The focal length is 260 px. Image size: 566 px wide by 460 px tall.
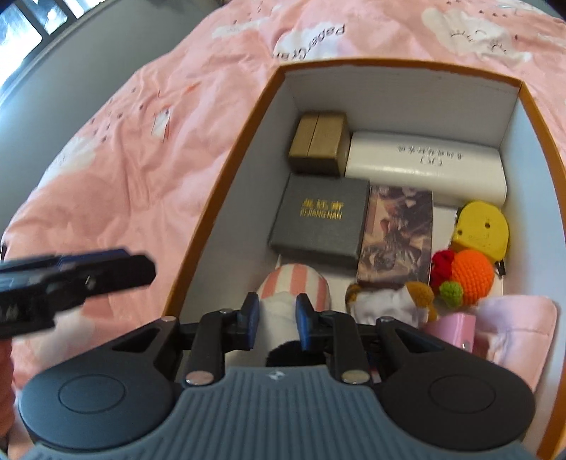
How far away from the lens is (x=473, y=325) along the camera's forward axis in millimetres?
111

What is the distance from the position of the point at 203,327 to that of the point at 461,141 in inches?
10.60

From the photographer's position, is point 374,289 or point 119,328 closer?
point 374,289

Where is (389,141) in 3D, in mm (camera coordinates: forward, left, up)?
(231, -108, 94)

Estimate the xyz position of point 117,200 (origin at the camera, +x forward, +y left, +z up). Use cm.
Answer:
(34.1, 24.1, 5.7)

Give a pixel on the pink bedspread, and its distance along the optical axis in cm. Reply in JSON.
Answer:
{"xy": [117, 149], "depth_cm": 35.8}

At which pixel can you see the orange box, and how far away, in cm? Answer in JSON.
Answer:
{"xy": [226, 170], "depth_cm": 16.1}

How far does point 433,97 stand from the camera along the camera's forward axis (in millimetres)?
177

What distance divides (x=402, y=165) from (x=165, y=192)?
0.301m

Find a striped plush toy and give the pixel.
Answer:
[294,287]

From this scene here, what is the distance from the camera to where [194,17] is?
1.323 m

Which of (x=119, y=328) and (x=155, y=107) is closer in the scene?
(x=119, y=328)

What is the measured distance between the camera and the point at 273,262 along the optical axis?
241mm

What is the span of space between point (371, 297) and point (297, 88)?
191mm

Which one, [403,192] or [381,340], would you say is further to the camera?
[403,192]

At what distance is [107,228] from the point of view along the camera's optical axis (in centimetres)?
32.6

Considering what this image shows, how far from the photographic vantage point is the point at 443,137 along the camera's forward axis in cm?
21.0

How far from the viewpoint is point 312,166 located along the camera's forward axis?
22.9 cm

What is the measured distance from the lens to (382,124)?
227 mm

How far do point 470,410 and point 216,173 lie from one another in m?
0.310
